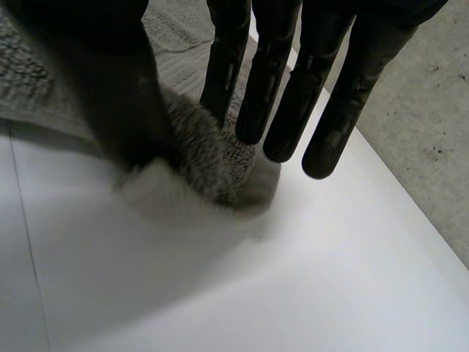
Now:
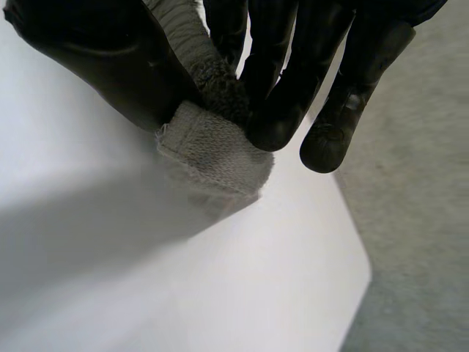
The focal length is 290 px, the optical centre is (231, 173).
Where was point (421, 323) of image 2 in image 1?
out of view
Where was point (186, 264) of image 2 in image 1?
out of view
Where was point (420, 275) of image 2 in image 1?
out of view
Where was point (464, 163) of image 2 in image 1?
out of view
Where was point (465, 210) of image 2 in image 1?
out of view
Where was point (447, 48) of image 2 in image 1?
out of view
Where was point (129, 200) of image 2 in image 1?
out of view
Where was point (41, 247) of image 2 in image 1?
out of view
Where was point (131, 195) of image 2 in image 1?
out of view
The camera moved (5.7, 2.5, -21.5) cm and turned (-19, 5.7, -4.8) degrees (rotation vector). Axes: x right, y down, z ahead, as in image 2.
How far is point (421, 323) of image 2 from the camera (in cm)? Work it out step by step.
In image 1: out of view, so can't triangulate
Depth ~ 66.6 cm
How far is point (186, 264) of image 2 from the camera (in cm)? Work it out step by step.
In image 1: out of view, so can't triangulate
Depth ~ 32.3 cm
